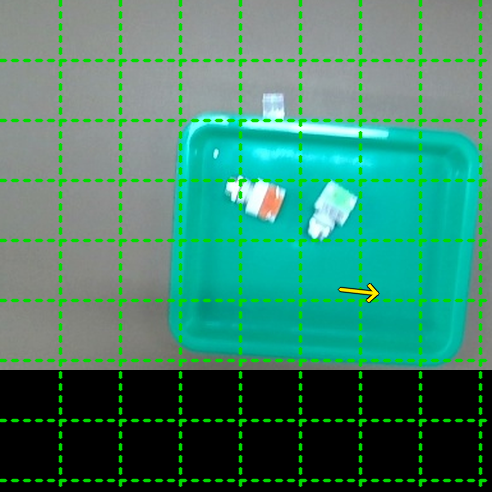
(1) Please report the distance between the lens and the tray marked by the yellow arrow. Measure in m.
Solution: 0.583
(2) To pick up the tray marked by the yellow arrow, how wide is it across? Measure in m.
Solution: 0.331
